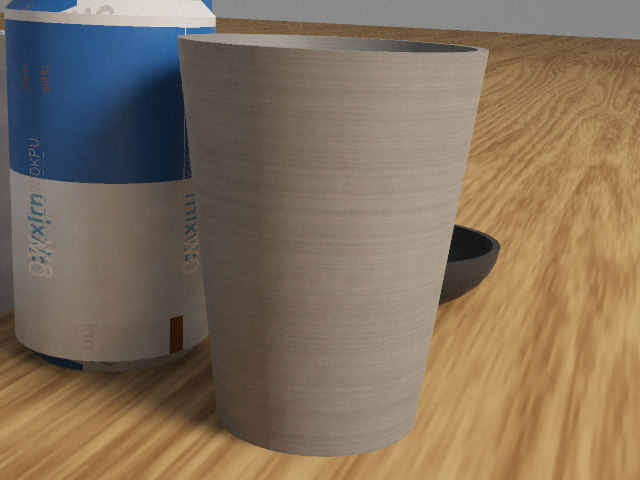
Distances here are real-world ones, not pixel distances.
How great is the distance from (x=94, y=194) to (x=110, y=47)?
0.045m

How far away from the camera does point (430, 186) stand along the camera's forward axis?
9.93 inches

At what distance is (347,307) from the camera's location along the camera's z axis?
0.254 metres

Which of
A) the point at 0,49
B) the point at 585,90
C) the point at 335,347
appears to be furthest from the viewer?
the point at 585,90

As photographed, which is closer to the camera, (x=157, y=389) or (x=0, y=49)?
(x=157, y=389)

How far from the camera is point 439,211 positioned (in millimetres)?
259

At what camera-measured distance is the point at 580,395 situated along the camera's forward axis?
0.320 meters

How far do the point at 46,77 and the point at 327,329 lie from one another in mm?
119

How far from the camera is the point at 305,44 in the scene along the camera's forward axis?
1.017 ft

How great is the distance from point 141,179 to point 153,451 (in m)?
0.085

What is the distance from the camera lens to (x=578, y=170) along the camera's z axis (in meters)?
0.767

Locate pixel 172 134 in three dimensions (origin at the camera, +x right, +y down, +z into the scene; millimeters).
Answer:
(-46, -33, 306)

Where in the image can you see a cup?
(324, 226)

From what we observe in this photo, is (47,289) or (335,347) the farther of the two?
(47,289)

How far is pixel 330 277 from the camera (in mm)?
250

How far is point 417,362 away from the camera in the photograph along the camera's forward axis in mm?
275

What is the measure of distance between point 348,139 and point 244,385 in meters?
0.078

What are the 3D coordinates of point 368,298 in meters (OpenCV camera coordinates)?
(0.013, 0.015, 0.254)
